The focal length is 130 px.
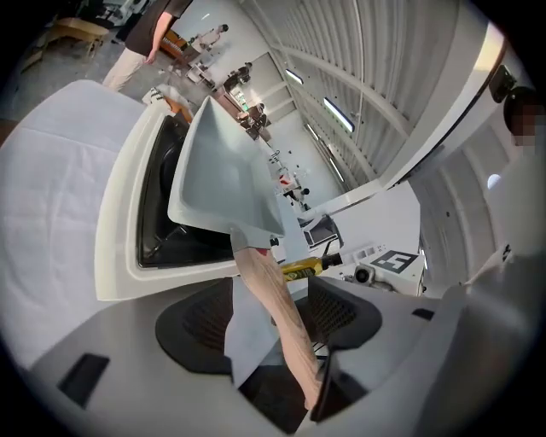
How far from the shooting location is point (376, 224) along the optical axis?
2951 mm

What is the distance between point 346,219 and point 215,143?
3820 millimetres

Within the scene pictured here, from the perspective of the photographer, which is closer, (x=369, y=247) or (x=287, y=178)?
(x=287, y=178)

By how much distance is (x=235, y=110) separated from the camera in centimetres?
248.2

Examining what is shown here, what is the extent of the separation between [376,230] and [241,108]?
4.662 meters

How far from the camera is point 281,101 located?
4.607m

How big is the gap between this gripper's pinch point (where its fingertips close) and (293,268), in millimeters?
287

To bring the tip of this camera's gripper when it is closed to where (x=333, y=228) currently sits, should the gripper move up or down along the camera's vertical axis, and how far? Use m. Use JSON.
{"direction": "down", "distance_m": 0.178}

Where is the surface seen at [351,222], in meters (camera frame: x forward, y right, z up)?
(3.253, 2.197, -0.176)

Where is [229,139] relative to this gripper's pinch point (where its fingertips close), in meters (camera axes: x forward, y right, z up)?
(0.089, -0.083, 0.187)

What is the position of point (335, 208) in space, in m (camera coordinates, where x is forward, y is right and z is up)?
(2.702, 1.422, 0.165)

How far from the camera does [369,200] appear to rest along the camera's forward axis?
3120mm

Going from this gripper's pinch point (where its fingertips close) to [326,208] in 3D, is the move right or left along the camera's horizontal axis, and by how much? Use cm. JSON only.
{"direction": "right", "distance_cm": 120.6}

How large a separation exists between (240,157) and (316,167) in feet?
18.398

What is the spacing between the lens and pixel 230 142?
0.205 m

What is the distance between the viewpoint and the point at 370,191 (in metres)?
2.410

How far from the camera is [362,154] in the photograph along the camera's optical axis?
2.842 m

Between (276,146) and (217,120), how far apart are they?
612.3 centimetres

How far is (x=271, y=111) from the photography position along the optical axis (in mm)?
4743

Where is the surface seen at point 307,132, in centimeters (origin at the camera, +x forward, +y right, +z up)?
(494.7, 154.9, 364.2)

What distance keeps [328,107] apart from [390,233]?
4.194m

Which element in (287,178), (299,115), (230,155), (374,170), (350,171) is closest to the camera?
(230,155)

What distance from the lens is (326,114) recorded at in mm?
3323

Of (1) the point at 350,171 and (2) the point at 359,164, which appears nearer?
(2) the point at 359,164

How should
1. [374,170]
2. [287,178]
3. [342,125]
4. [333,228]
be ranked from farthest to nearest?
1. [342,125]
2. [374,170]
3. [333,228]
4. [287,178]

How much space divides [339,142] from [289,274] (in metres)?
4.869

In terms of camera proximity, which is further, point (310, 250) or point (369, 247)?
point (369, 247)
